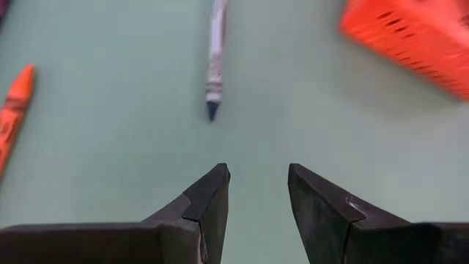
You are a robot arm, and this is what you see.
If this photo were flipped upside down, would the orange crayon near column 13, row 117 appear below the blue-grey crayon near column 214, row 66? no
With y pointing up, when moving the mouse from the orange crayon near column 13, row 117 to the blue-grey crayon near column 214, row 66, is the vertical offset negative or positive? positive
